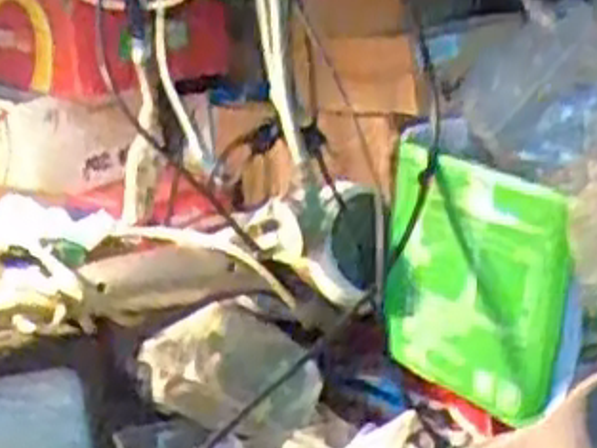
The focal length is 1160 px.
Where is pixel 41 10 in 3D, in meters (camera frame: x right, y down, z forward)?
(-0.194, -0.161, 0.872)

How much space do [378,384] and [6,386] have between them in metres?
0.275

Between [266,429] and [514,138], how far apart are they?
22.1 centimetres

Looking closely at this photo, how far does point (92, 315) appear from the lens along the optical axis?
0.680m

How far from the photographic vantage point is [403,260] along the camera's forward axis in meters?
0.665

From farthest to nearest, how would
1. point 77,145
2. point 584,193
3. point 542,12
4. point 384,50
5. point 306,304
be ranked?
point 77,145
point 384,50
point 306,304
point 542,12
point 584,193

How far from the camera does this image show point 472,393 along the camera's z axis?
676 millimetres

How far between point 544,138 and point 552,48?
0.241 feet

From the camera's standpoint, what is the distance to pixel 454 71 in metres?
0.837

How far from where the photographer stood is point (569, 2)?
0.671 m

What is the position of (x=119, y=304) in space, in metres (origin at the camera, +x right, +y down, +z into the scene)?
(-0.106, 0.047, 0.682)

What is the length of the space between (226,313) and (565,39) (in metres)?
0.260

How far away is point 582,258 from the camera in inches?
21.30

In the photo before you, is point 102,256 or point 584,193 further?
point 102,256

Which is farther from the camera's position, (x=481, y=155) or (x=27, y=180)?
(x=27, y=180)

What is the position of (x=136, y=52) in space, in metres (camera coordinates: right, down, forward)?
(-0.097, -0.103, 0.695)

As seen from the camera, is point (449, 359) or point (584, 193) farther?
point (449, 359)

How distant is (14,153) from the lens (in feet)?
3.022

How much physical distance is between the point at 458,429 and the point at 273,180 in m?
0.212

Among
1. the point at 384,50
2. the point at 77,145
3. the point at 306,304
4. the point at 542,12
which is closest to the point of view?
the point at 542,12

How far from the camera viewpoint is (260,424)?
26.88 inches

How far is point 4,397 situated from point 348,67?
1.144 ft

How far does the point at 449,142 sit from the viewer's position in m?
0.655
